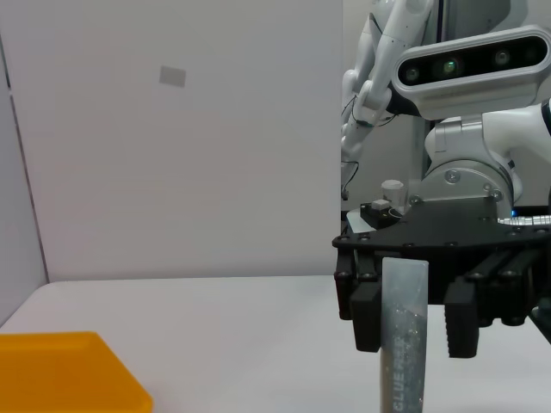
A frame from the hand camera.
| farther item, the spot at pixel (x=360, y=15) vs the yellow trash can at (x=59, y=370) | The spot at pixel (x=360, y=15) |
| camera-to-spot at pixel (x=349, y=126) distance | 190.4cm |
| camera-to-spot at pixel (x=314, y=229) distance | 70.4cm |
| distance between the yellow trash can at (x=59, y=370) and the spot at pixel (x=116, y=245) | 35.5cm |
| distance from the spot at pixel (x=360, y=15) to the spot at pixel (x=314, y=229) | 197.0cm |
